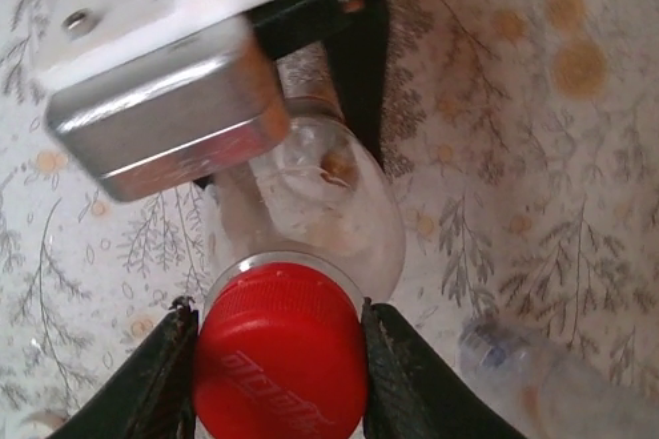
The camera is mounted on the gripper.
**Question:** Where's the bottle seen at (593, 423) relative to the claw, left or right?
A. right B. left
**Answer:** A.

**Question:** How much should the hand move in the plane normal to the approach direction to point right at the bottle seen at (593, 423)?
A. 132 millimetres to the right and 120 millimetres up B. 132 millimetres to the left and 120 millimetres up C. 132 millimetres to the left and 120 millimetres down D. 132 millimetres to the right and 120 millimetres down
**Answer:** D.

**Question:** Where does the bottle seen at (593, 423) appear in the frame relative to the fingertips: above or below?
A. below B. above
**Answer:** A.

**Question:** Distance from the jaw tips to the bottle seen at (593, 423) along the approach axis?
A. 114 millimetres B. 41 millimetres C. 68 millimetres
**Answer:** C.

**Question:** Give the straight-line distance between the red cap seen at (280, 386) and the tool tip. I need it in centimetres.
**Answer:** 1.2 centimetres.

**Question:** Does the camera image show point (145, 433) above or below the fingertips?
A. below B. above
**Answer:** A.

